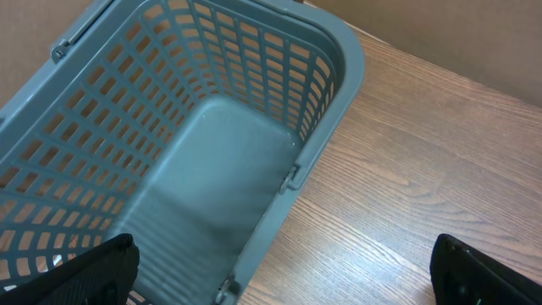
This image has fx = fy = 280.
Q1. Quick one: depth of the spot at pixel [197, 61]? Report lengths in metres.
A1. 0.448

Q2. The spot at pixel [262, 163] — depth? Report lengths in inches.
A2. 19.5

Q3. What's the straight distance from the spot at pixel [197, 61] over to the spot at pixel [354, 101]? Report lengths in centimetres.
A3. 30.5

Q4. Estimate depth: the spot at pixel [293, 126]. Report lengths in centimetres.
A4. 48.4

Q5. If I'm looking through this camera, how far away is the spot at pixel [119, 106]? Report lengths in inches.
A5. 14.7

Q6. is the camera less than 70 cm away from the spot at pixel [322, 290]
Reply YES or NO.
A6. YES

